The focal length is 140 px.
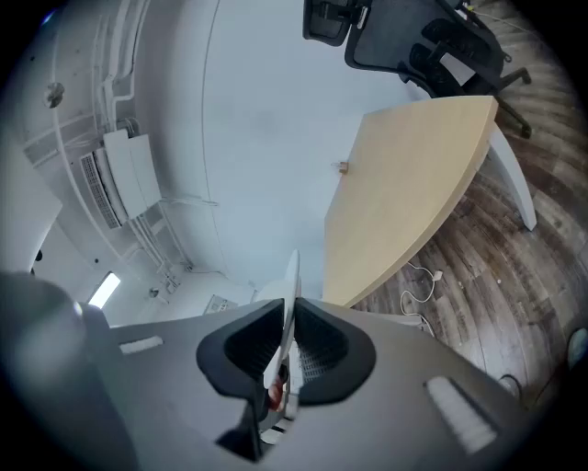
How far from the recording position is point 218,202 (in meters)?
1.583

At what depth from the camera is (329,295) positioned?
2.433 feet

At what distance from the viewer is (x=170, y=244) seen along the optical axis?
7.007ft

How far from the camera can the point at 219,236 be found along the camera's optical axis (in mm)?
1978

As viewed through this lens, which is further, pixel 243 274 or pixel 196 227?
pixel 243 274

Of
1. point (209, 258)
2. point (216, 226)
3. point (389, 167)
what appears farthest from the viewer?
point (209, 258)

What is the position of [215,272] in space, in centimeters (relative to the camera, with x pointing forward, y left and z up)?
(279.8, 175.0, -89.8)

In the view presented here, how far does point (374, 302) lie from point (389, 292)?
0.276 metres

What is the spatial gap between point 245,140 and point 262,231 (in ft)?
3.459

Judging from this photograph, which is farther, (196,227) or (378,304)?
(196,227)

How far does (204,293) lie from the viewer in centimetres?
245.1

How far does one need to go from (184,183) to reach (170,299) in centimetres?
237.9

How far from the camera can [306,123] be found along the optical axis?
3.040 ft

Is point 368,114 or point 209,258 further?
point 209,258

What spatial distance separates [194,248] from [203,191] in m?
1.432

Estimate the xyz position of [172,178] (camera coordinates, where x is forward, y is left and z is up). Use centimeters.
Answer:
(145.7, 164.7, 72.5)

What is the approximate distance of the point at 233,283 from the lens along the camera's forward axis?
9.136ft

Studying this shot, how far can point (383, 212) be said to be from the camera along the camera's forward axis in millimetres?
446

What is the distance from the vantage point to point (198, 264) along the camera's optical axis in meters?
2.700

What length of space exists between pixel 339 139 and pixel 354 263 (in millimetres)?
963

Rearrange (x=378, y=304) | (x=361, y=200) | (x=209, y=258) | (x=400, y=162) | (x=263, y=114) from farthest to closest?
(x=209, y=258), (x=378, y=304), (x=263, y=114), (x=361, y=200), (x=400, y=162)

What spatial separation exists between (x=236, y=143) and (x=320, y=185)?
0.877 m

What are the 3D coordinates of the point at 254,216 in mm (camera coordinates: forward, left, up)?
(1617, 466, 189)
